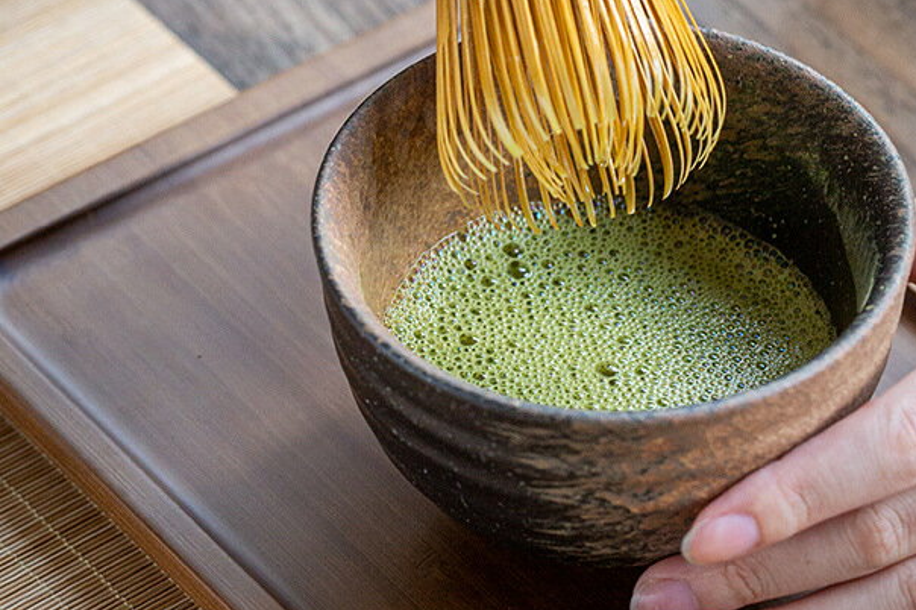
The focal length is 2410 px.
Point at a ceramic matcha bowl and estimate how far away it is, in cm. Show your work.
Position in the image: (617, 457)
Edges: (354, 389), (909, 234)
Size in pixels = sqrt((909 - 354)**2 + (389 - 234)**2) = 576 px
True size ~ 10.3 cm
Distance = focal length * true size / size in pixels = 2410 * 10.3 / 576 = 43.1 cm
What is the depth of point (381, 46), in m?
0.578
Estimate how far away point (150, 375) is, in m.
0.505
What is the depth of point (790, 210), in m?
0.491
